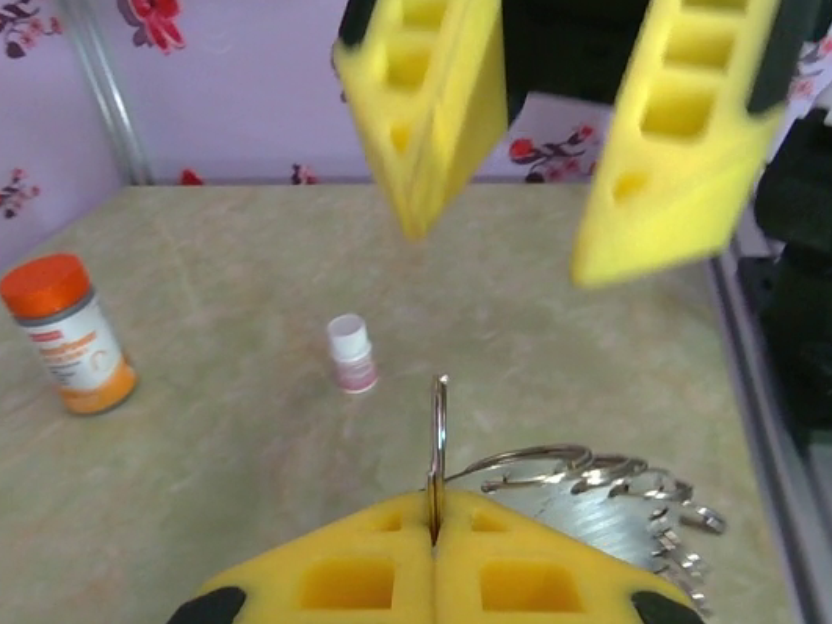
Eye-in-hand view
(1) Hooking the orange-capped bottle seen at (49, 295) and towing it leftward across the picture would take it which way, toward the centre or away from the centre?
Solution: away from the centre
(2) If something were placed exactly halfway between the orange-capped bottle seen at (49, 295) and the small white cap seen at (350, 337), would it appear to the left of the orange-capped bottle seen at (49, 295)?
Solution: no
